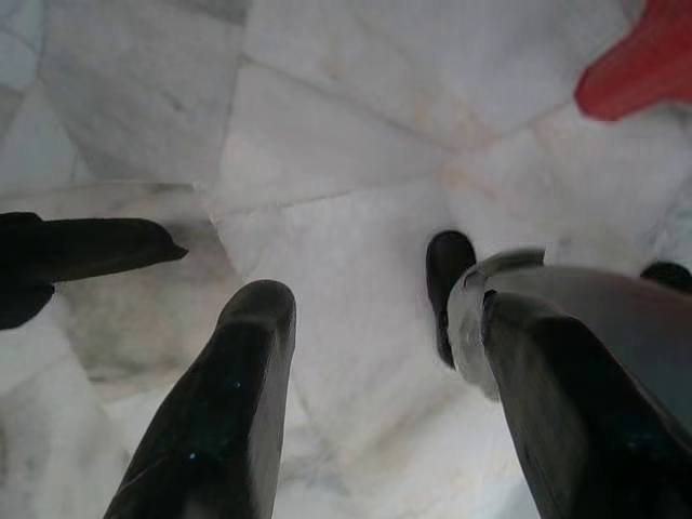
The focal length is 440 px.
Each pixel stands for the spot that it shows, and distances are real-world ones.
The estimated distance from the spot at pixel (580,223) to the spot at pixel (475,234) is 15.2 cm.
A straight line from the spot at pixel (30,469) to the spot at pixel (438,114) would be 87.8 cm long.
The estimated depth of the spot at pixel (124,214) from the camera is 67.5 cm.
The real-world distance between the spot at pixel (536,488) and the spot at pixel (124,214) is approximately 71.9 cm.
